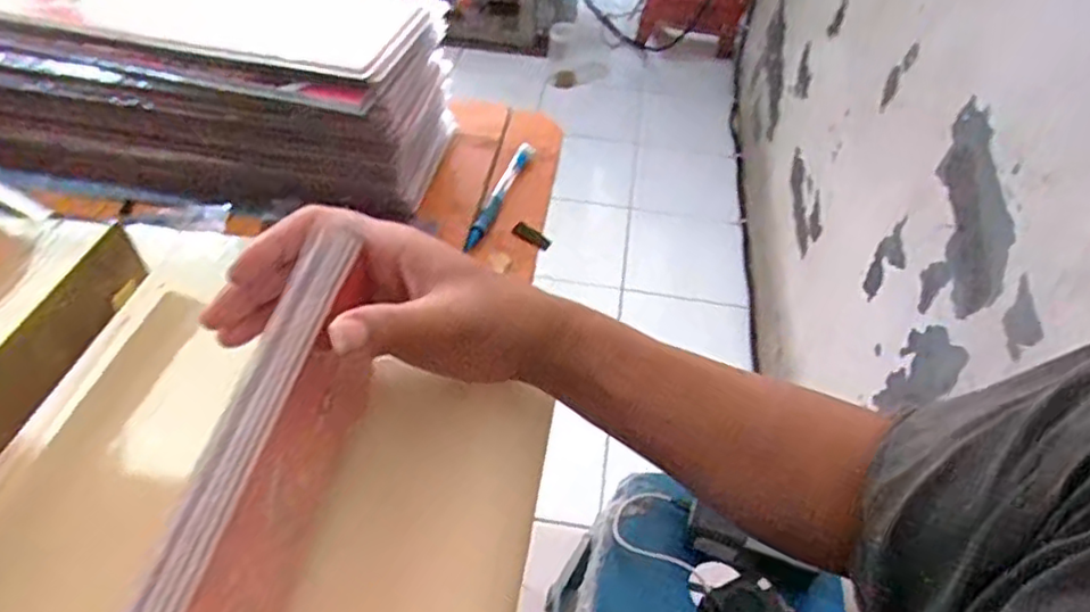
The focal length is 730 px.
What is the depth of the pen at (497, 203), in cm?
56.2
